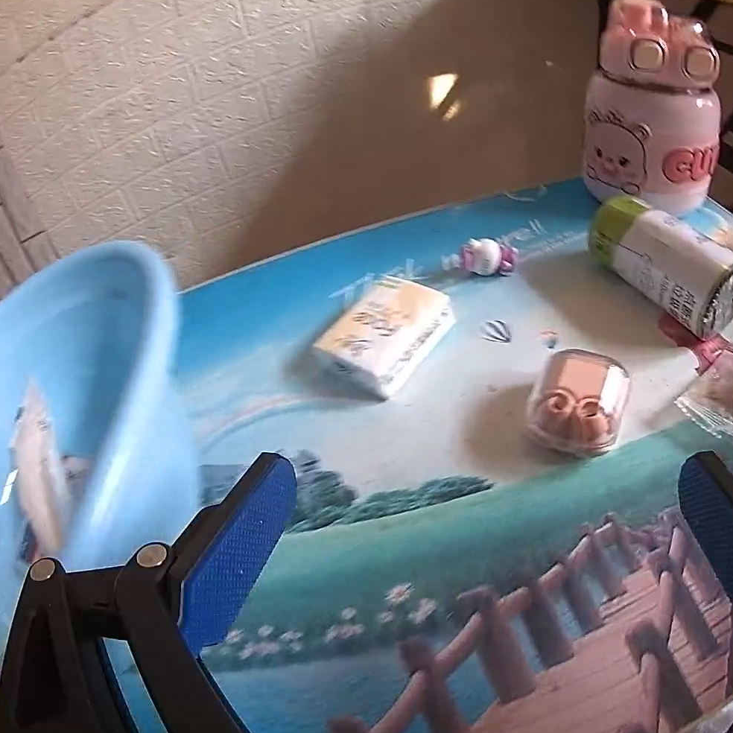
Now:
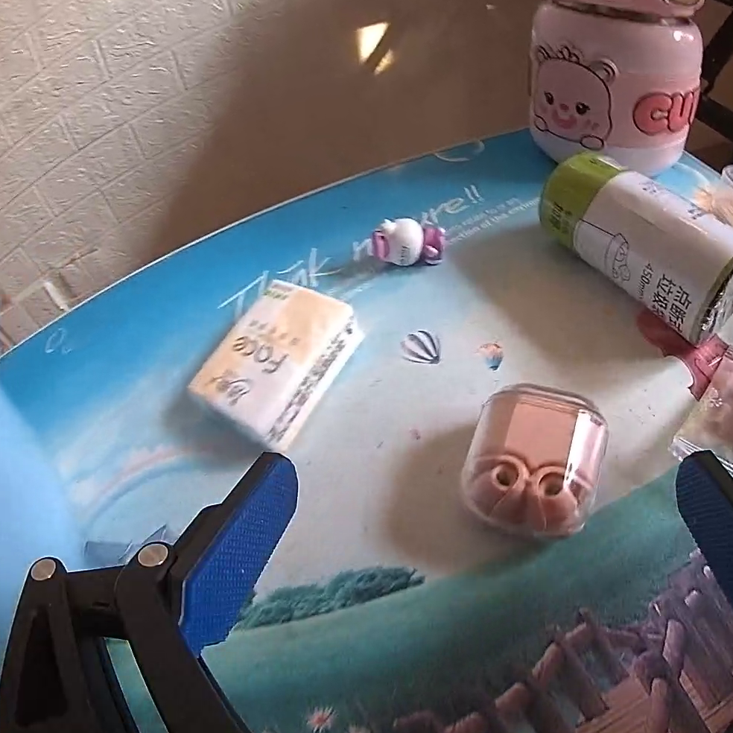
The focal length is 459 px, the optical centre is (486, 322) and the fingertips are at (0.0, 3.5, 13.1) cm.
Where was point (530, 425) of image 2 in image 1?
[576, 371]
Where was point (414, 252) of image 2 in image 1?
[493, 264]
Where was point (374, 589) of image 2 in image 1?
[453, 492]
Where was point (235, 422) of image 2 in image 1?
[354, 371]
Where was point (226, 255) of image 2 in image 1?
[331, 260]
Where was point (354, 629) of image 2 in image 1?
[434, 521]
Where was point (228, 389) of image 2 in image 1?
[351, 346]
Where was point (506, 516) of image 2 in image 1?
[557, 432]
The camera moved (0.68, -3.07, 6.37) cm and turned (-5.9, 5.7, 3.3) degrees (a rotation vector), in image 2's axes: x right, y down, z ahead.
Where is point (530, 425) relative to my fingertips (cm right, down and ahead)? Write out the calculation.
Same point in image 1: (576, 371)
Lens distortion: small
Without the rotation = (576, 371) rotated by (5.9, -5.7, -3.3) degrees = (530, 319)
Shift in y = 319 − 425 = -106 px
Pixels from centre = 319 − 322 = -3 px
Depth = (focal length × move down − pixels from centre × move ahead) / shift = (459 × (-3.07) − (-3) × 6.37) / (-106) = (-1409.13 − (-19.11)) / (-106) = -1390.02 / (-106) = 13.1 cm
Right of the camera = (x − centre x) × depth / focal length = (530 − 486) × 13.1 / 459 = 1.3 cm
Down from the camera = (y − centre y) × depth / focal length = (425 − 322) × 13.1 / 459 = 2.9 cm
Offset = (right, down, depth) − fingertips = (1.3, 2.9, 13.1) − (0.0, 3.5, 13.1) = (1.3, -0.6, 0.0) cm
If I closed now, would that point be between the fingertips? yes
